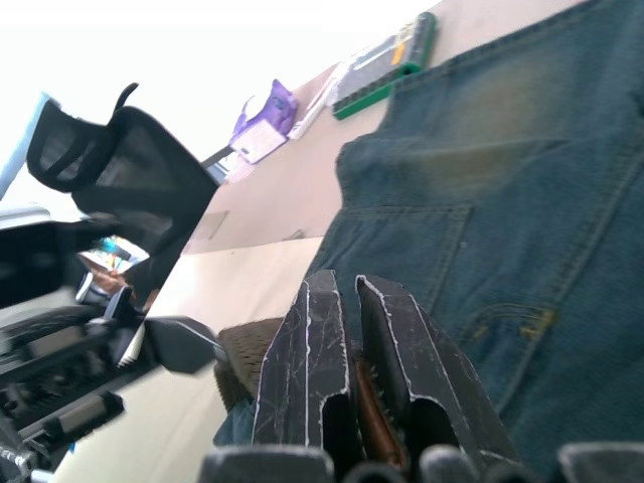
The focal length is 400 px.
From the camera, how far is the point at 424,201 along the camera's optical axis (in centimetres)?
32.3

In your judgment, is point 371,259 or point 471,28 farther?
point 471,28

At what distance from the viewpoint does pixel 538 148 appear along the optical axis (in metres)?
0.264

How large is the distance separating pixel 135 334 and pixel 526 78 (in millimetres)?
334

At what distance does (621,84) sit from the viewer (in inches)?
9.54

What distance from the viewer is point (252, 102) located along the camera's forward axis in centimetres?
67.3

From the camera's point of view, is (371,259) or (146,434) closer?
(371,259)

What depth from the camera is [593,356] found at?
0.182m

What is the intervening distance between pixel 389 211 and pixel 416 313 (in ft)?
0.917

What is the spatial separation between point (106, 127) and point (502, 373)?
1045 mm

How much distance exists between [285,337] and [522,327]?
0.185m

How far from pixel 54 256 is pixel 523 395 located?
0.242 m

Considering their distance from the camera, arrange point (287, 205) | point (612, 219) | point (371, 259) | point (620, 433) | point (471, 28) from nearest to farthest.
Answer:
point (620, 433) → point (612, 219) → point (371, 259) → point (471, 28) → point (287, 205)

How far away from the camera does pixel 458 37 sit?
17.13 inches

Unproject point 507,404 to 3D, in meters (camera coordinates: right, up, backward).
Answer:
(0.093, -0.083, -0.197)

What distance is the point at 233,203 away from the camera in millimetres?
665

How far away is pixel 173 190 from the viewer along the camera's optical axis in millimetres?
1000

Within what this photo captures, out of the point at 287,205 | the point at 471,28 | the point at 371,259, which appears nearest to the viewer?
the point at 371,259

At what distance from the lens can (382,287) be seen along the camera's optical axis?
0.081 meters

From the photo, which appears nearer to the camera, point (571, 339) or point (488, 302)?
point (571, 339)

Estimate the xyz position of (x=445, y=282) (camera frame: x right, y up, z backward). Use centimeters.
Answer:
(8.3, -2.9, -26.6)

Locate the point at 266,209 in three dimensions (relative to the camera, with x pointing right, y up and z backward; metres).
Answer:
(-0.079, 0.041, -0.556)

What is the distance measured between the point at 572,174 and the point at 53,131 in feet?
3.646
